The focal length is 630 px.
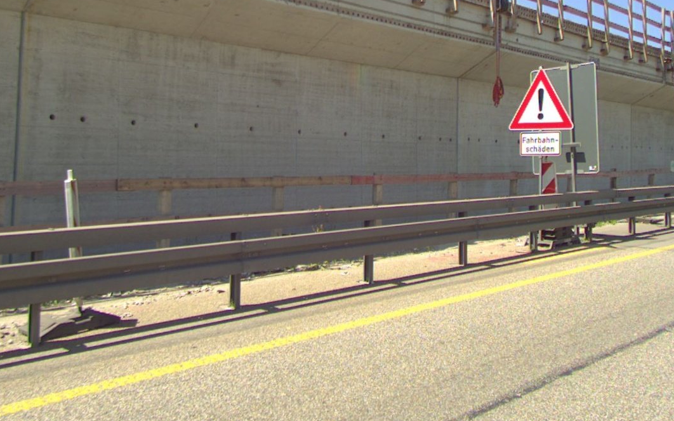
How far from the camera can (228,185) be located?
867 cm

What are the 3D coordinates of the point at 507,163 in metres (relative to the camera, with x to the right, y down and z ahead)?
(4.35, -1.19, 16.48)

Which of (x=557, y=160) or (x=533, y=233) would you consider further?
(x=557, y=160)

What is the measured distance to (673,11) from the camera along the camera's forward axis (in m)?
21.2

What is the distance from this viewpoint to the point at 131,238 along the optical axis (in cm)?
555

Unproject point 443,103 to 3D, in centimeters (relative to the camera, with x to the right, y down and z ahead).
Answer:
(245, -238, 1457)

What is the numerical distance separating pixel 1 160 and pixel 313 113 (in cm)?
560

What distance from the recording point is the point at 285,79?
11.3 metres

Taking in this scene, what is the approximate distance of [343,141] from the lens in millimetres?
12359

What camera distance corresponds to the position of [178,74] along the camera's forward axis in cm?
974

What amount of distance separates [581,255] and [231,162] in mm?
5725

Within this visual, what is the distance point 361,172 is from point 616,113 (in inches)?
474

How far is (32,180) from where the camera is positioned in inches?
326

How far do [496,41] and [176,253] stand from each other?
931cm

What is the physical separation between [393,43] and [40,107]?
6.87 meters

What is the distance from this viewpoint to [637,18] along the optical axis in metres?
18.9

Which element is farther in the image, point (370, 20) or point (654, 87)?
point (654, 87)

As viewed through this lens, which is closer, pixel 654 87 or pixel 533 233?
pixel 533 233

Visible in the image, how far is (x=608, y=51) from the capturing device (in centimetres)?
1798

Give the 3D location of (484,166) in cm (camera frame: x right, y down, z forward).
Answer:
(361, -107, 1577)

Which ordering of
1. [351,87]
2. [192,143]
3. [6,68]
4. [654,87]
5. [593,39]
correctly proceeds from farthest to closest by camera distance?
[654,87], [593,39], [351,87], [192,143], [6,68]

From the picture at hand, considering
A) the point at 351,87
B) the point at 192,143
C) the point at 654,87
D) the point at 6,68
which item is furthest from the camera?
the point at 654,87

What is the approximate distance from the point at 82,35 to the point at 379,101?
20.7ft
